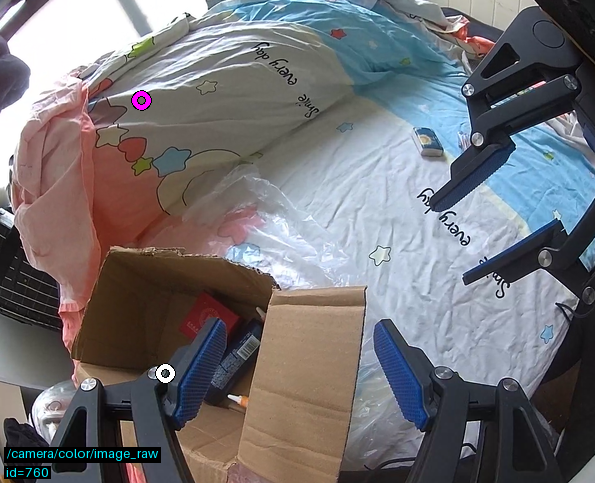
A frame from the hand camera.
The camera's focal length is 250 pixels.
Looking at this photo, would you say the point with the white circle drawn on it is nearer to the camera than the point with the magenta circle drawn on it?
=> yes
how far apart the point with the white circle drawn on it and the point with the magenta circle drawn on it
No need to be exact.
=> 42 cm
